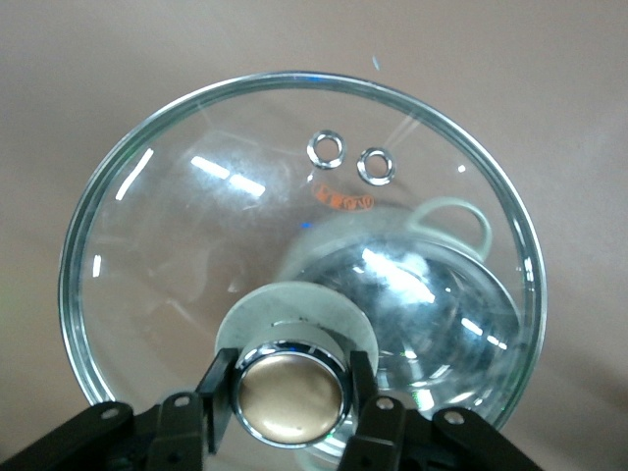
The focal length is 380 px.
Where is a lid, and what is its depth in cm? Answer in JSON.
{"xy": [183, 235], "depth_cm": 20.1}
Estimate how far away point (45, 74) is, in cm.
42.8
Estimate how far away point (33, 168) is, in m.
0.46
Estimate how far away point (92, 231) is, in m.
0.18
